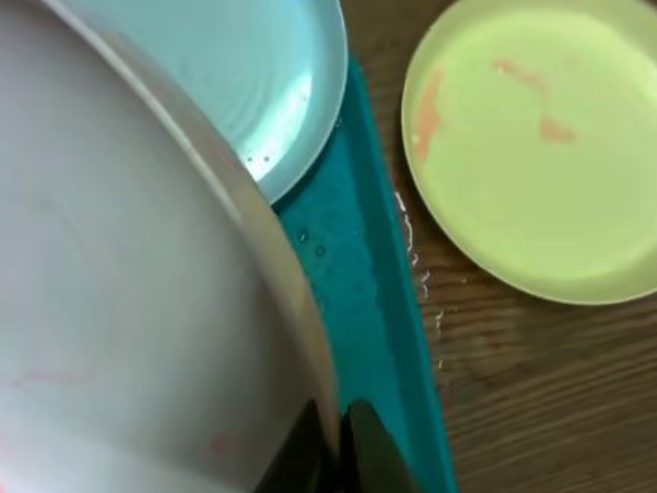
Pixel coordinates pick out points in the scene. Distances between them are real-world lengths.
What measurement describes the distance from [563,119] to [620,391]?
155 mm

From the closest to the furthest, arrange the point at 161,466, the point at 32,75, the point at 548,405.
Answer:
the point at 32,75, the point at 161,466, the point at 548,405

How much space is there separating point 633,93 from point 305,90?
19.5 centimetres

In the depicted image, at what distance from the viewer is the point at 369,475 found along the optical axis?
0.207ft

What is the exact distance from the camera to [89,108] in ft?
0.322

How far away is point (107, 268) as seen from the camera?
114mm

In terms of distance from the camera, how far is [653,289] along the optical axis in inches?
9.93

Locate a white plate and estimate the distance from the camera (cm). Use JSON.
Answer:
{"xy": [42, 281], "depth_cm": 12.1}

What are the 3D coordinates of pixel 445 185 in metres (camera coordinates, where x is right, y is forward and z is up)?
(0.064, 0.265, 0.033)

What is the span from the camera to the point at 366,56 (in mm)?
286

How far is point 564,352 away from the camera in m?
0.259

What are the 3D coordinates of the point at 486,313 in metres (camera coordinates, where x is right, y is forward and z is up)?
(0.085, 0.260, -0.036)

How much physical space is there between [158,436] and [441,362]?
165 millimetres

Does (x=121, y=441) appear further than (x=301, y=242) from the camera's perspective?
No

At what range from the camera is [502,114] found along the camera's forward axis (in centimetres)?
27.7

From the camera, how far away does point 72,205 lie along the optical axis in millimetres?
110

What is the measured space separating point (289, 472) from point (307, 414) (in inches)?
0.75

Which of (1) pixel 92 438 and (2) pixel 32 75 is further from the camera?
(1) pixel 92 438
